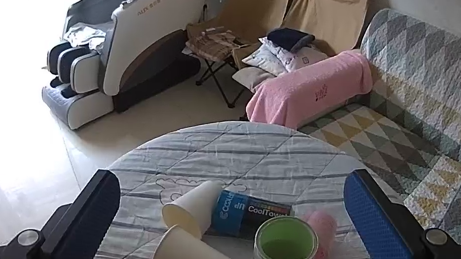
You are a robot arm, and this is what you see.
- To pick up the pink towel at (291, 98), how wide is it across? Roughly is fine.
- ~19 cm.
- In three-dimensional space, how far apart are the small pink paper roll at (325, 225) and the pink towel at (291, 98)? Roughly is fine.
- ~74 cm.
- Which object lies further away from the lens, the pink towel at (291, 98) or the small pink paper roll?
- The pink towel.
